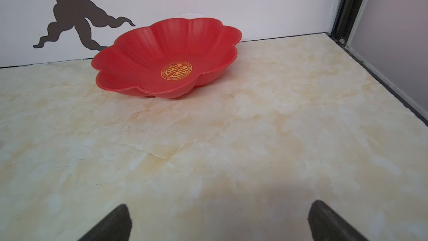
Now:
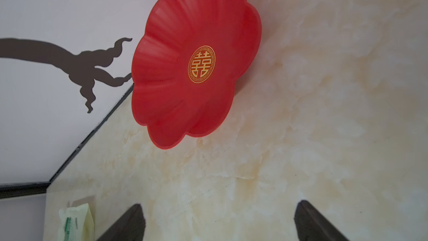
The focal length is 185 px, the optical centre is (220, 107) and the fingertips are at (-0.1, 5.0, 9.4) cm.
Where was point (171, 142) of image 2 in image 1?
[118, 87]
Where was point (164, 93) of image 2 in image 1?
[131, 68]
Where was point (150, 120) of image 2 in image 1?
[105, 71]
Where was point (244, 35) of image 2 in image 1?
[220, 66]
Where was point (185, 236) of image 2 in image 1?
[42, 190]
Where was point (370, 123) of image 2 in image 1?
[273, 150]
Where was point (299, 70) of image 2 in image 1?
[243, 104]
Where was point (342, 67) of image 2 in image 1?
[269, 114]
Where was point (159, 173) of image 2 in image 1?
[67, 124]
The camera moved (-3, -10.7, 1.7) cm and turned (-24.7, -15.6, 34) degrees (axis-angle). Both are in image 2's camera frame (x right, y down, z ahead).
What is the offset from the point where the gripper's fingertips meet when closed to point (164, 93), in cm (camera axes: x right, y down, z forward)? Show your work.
Same point in image 1: (131, 68)
Lens distortion: small
Corrected for the turn = (131, 68) rotated by (24.7, 15.6, -34) degrees = (148, 34)
Parallax in y = 34 - 93 = -59 px
Pixels from centre = 34 - 107 = -73 px
Depth = (focal length × move down - pixels from centre × move ahead) / parallax = (185 × (-10.7) - (-73) × 1.7) / (-59) = (-1979.5 - (-124.1)) / (-59) = -1855.4 / (-59) = 31.4 cm
Right of the camera ≈ -9.5 cm
Down from the camera ≈ -2.2 cm
From the fingertips = (right, down, depth) - fingertips = (-9.5, -2.2, 31.4) - (-0.1, 5.0, 9.4) = (-9.4, -7.2, 22.0) cm
Would the fingertips close on that exact spot? no
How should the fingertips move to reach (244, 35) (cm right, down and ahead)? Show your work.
Same point in image 1: (220, 66)
Lens distortion: small
Corrected for the turn = (220, 66) rotated by (24.7, 15.6, -34) degrees = (218, -37)
Parallax in y = -37 - 35 = -72 px
Pixels from centre = -37 - 107 = -144 px
Depth = (focal length × move down - pixels from centre × move ahead) / parallax = (185 × (-10.7) - (-144) × 1.7) / (-72) = (-1979.5 - (-244.8)) / (-72) = -1734.7 / (-72) = 24.1 cm
Right of the camera ≈ 3.1 cm
Down from the camera ≈ -8.7 cm
From the fingertips = (right, down, depth) - fingertips = (3.1, -8.7, 24.1) - (-0.1, 5.0, 9.4) = (3.2, -13.7, 14.7) cm
Would the fingertips close on that exact spot? no
